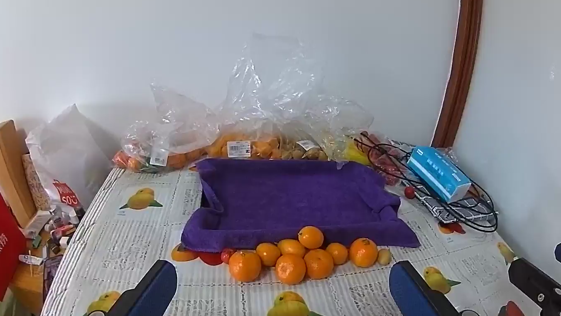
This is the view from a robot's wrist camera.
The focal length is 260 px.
One of the oranges measures four centimetres across.
